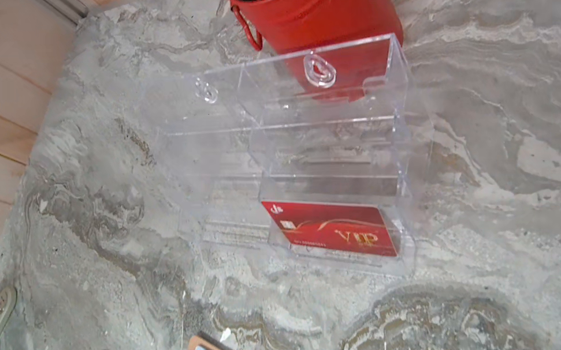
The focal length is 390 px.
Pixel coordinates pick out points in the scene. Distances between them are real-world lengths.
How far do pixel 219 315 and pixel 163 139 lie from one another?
0.21 meters

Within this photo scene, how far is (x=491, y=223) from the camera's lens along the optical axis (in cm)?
23.5

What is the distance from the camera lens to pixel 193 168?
0.40 m

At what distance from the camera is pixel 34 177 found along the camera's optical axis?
1.940ft

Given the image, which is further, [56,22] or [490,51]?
[56,22]

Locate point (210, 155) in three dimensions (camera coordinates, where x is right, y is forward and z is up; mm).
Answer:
(-70, 395, 17)

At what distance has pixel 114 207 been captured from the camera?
1.493 feet

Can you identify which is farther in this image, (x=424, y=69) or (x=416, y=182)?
(x=424, y=69)

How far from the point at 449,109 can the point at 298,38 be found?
0.11 m

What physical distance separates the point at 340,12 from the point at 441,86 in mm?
92

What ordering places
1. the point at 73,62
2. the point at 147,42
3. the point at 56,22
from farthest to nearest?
the point at 56,22, the point at 73,62, the point at 147,42

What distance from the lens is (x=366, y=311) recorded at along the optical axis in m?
0.26

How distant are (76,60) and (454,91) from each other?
1.926ft

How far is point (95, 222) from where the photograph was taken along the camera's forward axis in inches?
18.29

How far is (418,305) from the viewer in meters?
0.24

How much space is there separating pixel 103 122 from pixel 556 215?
51.3cm

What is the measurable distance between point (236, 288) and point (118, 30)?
444 millimetres

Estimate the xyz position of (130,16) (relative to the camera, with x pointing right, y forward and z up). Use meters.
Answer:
(-0.216, 0.590, 0.211)

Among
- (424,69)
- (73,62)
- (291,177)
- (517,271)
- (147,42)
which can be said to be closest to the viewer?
(517,271)

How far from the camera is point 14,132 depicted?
66.7 centimetres

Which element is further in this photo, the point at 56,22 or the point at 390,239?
the point at 56,22

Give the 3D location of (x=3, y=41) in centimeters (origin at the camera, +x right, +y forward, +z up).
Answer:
(-44.2, 65.2, 19.7)

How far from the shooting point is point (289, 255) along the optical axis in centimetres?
30.5
